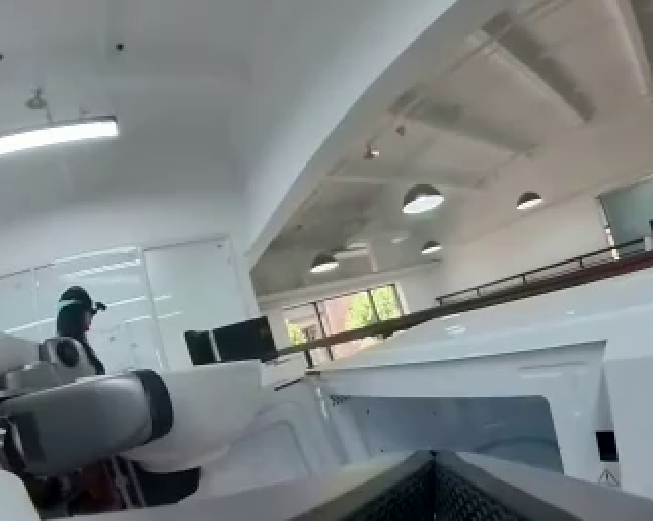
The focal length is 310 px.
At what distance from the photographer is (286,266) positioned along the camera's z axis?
16.884ft

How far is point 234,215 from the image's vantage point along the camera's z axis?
356.9 centimetres

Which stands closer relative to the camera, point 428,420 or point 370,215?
point 428,420

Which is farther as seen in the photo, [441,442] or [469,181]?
[469,181]

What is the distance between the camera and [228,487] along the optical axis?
1.003 ft

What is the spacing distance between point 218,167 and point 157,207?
795mm

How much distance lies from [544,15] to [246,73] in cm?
297.3

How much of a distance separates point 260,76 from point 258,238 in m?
1.526

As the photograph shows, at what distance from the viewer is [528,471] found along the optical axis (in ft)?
0.213

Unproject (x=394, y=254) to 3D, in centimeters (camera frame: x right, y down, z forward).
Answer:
(115.0, -11.5, 522.4)

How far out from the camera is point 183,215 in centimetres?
334.9

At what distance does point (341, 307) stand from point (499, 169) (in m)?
3.792

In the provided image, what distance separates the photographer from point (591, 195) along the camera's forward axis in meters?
3.531

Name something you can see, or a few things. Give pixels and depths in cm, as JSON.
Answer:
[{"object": "microwave", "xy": [641, 369], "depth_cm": 7.1}]

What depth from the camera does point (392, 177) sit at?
4.317 metres

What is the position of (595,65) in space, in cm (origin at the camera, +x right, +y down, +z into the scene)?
(311.2, -267.5, 255.4)

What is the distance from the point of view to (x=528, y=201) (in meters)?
4.206

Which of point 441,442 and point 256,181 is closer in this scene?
point 441,442
